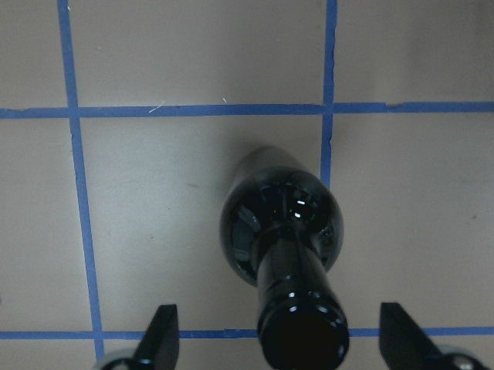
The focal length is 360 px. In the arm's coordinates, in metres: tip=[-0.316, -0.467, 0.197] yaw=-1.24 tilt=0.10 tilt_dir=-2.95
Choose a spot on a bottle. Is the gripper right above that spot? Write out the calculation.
Bottle: at (282, 223)
Spot straight below the gripper: (264, 202)
Error right in the image ≈ 0.004 m
Error up in the image ≈ 0.033 m (as if seen from straight overhead; perspective puts the point's pixel below the landing spot)
Image right, in the arm's axes = (cos(yaw), sin(yaw)) = (cos(-1.24), sin(-1.24)) = (0.325, -0.946)
Image up, in the arm's axes = (-sin(yaw), cos(yaw)) = (0.946, 0.325)
Move = error right × image right + error up × image up = 0.004 × (0.325, -0.946) + 0.033 × (0.946, 0.325) = (0.033, 0.007) m
New position = tip + move = (-0.316, -0.467) + (0.033, 0.007) = (-0.283, -0.460) m
Length of the move = √(0.033² + 0.007²) = 0.034 m
Lined up (within 0.02 m)? 0.034 ≥ 0.02, so no
